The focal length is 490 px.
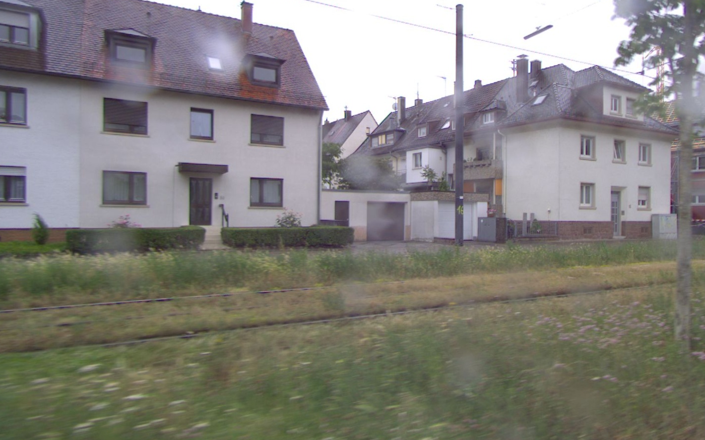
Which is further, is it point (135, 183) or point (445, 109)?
point (445, 109)

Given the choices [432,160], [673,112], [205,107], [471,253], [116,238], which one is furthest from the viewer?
[432,160]

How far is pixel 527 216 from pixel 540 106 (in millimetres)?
6323

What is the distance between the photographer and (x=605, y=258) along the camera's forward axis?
15148 mm

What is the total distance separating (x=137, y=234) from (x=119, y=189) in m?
4.18

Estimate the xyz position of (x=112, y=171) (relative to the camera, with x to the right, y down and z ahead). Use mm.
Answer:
(-9654, -1919, 20740)

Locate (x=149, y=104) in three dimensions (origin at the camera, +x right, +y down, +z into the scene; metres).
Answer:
(-8.28, -4.57, 20.79)

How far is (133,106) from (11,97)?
158 inches

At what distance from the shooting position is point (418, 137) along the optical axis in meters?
39.5

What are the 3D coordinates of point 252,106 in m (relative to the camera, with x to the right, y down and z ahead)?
(-4.48, -4.96, 22.61)

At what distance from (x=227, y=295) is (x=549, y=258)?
31.5 ft

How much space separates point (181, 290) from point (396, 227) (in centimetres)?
1860

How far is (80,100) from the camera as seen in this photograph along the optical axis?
19741 mm

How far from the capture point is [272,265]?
10712 millimetres

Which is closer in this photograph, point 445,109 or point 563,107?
point 563,107

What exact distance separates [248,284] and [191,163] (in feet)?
39.4

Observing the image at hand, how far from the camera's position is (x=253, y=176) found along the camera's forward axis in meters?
23.0

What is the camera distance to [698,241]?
18732 mm

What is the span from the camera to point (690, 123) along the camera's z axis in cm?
379

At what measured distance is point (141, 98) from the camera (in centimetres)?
2066

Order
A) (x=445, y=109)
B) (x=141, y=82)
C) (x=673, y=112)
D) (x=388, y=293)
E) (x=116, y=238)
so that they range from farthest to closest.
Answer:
(x=445, y=109) → (x=141, y=82) → (x=116, y=238) → (x=388, y=293) → (x=673, y=112)

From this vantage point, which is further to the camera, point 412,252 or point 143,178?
point 143,178

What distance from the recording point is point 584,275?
427 inches
